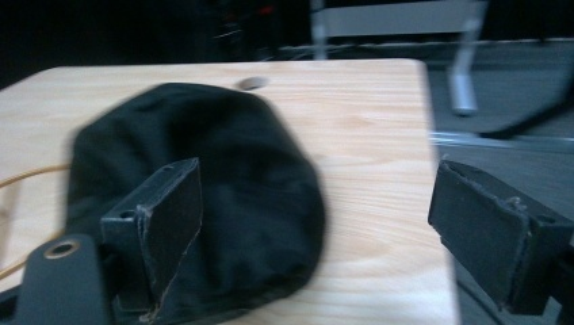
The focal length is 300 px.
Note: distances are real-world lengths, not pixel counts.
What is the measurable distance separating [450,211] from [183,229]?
3.08 inches

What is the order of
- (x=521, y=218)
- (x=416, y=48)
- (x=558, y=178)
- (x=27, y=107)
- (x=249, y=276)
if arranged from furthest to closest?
1. (x=416, y=48)
2. (x=558, y=178)
3. (x=27, y=107)
4. (x=249, y=276)
5. (x=521, y=218)

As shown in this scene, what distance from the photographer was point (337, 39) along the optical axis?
6.234 feet

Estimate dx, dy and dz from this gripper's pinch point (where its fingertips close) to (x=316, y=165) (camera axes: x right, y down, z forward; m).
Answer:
(0.021, -0.003, 0.184)

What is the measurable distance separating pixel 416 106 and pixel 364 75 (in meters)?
0.11

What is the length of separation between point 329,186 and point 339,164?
0.104 feet

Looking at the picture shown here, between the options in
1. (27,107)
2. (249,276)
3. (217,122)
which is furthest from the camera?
(27,107)

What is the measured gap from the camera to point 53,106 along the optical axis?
50.8 cm

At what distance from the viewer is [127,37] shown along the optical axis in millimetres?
1584

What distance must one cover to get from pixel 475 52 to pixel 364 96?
1.90 m

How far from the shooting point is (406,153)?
293mm

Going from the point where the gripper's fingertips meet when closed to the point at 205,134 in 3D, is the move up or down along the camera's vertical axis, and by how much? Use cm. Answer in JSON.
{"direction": "up", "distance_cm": 2.5}

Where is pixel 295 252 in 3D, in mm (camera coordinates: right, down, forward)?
(6, 55, 180)

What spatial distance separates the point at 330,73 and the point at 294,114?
12.2 centimetres

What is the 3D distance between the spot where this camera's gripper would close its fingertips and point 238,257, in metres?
0.09

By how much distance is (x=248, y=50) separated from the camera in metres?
2.01

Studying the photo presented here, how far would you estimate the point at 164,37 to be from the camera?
1663 millimetres

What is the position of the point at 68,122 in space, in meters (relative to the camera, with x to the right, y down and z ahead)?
(-0.337, -0.061, 0.452)

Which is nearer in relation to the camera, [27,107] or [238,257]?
[238,257]

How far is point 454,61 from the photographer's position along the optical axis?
176.3 centimetres

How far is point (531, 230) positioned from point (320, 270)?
6.42 inches

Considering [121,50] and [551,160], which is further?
[121,50]

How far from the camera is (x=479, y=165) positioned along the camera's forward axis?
107.9 centimetres

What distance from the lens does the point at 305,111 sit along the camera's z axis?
0.38m

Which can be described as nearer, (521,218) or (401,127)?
(521,218)

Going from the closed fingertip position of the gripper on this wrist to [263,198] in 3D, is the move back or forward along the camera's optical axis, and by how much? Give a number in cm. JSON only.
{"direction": "forward", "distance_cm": 9.0}

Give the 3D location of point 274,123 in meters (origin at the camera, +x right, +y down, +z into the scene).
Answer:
(-0.009, -0.029, 0.226)
